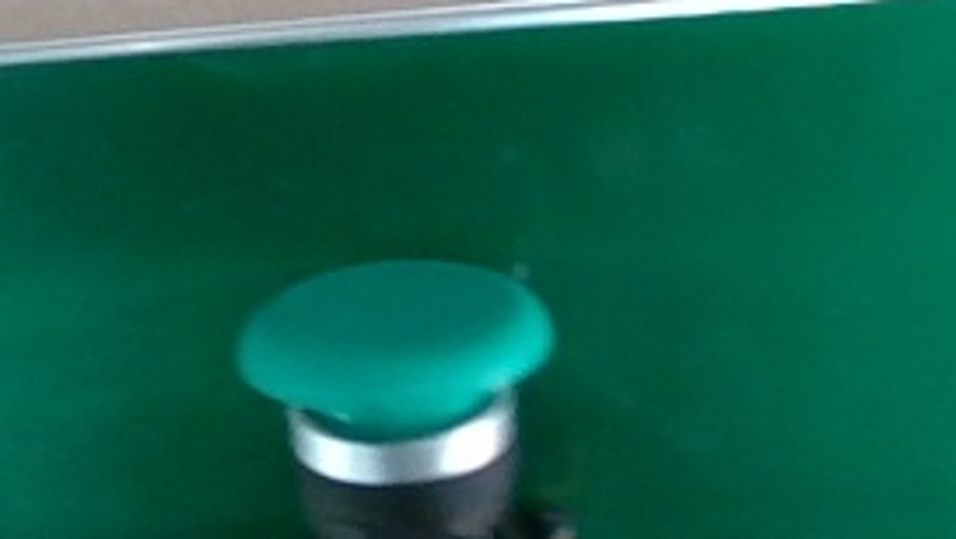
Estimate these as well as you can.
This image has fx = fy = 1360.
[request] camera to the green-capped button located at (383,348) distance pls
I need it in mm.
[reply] Roughly 176 mm from the viewpoint.
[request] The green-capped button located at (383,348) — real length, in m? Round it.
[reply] 0.04 m.
